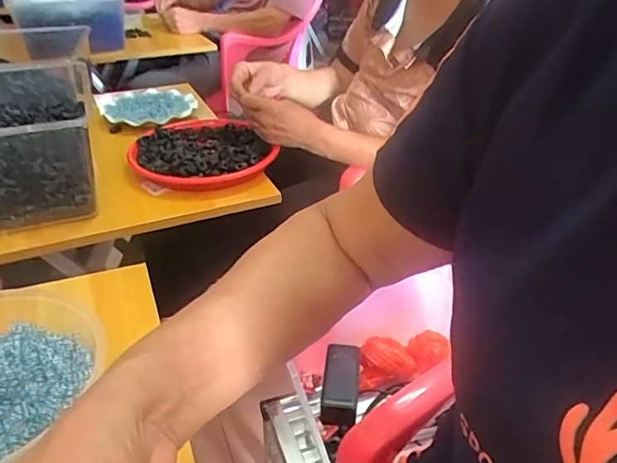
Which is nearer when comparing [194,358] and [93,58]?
[194,358]

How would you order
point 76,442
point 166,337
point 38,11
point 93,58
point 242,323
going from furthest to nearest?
point 38,11 > point 93,58 > point 242,323 > point 166,337 > point 76,442

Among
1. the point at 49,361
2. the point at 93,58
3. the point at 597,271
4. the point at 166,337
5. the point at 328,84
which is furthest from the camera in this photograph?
the point at 93,58

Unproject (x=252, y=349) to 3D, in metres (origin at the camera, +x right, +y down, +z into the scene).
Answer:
(-0.034, 0.071, 0.306)

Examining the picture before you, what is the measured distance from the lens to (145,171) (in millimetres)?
759

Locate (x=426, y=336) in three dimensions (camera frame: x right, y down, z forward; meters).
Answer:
(0.183, 0.162, 0.784)

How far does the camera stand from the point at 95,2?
1521 millimetres

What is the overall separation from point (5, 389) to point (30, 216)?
385 millimetres

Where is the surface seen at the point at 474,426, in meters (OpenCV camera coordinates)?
(0.079, 0.093, 0.241)

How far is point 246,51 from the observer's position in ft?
5.390

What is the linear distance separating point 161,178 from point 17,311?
333 millimetres

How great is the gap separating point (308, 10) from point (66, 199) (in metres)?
1.155

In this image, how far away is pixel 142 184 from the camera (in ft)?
2.558

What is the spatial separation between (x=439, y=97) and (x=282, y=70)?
0.654m

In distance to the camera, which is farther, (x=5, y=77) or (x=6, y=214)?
(x=5, y=77)

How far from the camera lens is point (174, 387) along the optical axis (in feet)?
0.854

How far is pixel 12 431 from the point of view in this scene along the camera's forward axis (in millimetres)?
355

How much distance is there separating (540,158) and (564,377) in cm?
9.1

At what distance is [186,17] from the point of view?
5.765 feet

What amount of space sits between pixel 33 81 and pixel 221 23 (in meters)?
0.944

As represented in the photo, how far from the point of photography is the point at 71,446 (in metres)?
0.212

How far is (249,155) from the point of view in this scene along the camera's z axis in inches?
31.02
